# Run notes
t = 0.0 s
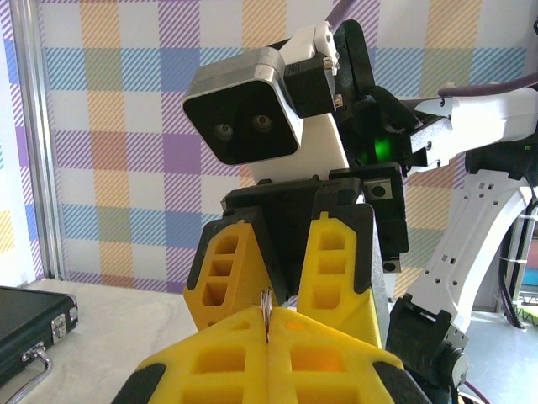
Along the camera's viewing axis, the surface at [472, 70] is 24.1 in out.
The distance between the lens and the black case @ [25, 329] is 18.4 in.
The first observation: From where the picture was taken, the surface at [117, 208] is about 30.7 in away.
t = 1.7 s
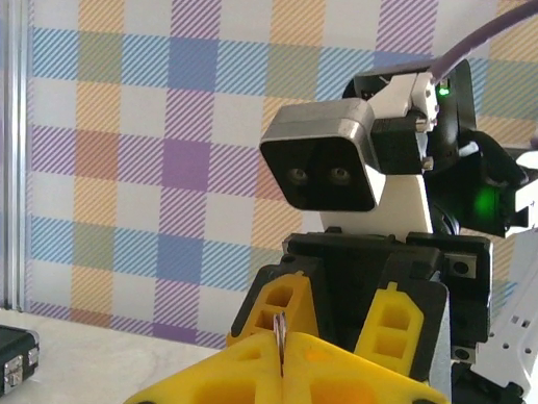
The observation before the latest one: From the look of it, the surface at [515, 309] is 24.7 in from the camera.
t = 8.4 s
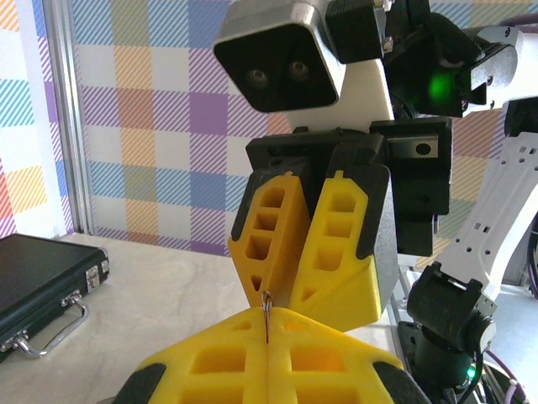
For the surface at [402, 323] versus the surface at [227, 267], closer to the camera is the surface at [402, 323].
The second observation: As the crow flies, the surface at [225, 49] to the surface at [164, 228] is 13.3 in.
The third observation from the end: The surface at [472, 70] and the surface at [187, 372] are 29.1 in apart.
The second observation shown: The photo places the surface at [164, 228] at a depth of 30.0 in.
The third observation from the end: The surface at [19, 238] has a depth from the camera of 28.9 in.
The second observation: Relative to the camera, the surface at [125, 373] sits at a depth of 23.3 in.
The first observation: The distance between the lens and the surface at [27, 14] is 26.9 in.
